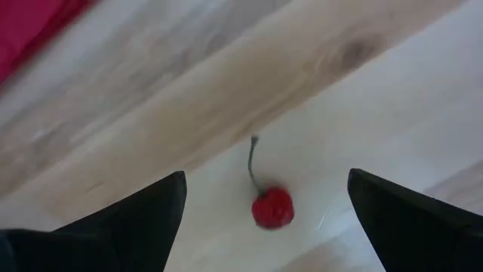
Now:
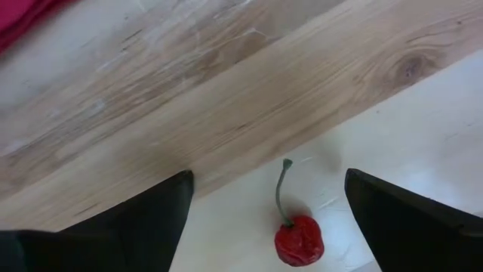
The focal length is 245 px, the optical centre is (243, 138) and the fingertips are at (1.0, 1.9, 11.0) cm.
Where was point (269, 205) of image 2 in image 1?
[244, 179]
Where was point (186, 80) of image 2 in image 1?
[166, 74]
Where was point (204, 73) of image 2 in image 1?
[180, 67]
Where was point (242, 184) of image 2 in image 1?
[220, 161]
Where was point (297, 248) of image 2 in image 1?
[270, 214]
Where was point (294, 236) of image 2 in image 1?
[267, 204]
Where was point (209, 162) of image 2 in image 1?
[191, 144]
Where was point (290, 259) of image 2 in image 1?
[266, 223]
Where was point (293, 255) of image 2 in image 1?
[267, 220]
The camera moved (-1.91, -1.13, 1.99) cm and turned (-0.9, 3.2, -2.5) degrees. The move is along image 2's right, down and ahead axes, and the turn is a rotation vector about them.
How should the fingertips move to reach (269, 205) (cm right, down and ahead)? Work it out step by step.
In image 1: (244, 179)
Lens distortion: small
With the camera's turn undone = (244, 179) rotated by (0.9, -3.2, 2.5) degrees = (229, 175)
Shift in x = 229 - 269 = -40 px
Pixels from centre = 229 - 243 = -14 px
Depth = (focal length * move right - pixels from centre * move ahead) / shift = (245 * (-1.91) - (-14) * 1.99) / (-40) = (-467.95 - (-27.86)) / (-40) = -440.09 / (-40) = 11.0 cm
Right of the camera = (x - centre x) * depth / focal length = (269 - 243) * 11.0 / 245 = 1.2 cm
Down from the camera = (y - centre y) * depth / focal length = (205 - 138) * 11.0 / 245 = 3.0 cm
From the fingertips = (right, down, depth) - fingertips = (1.2, 3.0, 11.0) - (1.0, 1.9, 11.0) = (0.2, 1.1, 0.0) cm
Would the fingertips close on that exact spot? maybe
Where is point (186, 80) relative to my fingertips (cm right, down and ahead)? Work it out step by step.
In image 1: (166, 74)
Lens distortion: small
With the camera's turn undone = (166, 74) rotated by (0.9, -3.2, 2.5) degrees = (153, 65)
Shift in x = 153 - 186 = -33 px
Pixels from centre = 153 - 243 = -90 px
Depth = (focal length * move right - pixels from centre * move ahead) / shift = (245 * (-1.91) - (-90) * 1.99) / (-33) = (-467.95 - (-179.1)) / (-33) = -288.85 / (-33) = 8.8 cm
Right of the camera = (x - centre x) * depth / focal length = (186 - 243) * 8.8 / 245 = -2.0 cm
Down from the camera = (y - centre y) * depth / focal length = (80 - 138) * 8.8 / 245 = -2.1 cm
From the fingertips = (right, down, depth) - fingertips = (-2.0, -2.1, 8.8) - (1.0, 1.9, 11.0) = (-3.0, -4.0, -2.2) cm
Would the fingertips close on that exact spot? no
